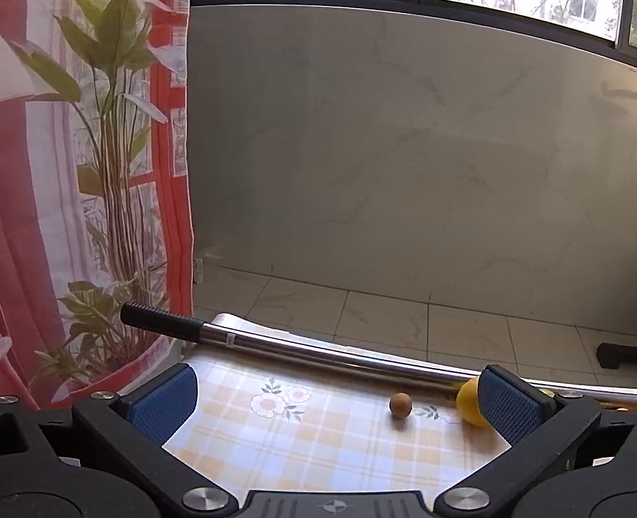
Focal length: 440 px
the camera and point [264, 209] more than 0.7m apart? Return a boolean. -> true
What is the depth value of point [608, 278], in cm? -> It's about 136.5cm away.
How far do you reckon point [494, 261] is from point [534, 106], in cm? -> Around 54.9cm, point to point.
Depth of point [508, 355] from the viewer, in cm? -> I'd estimate 133.8cm.
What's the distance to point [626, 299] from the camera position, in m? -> The depth is 1.375m.
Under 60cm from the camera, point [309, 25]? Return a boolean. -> false
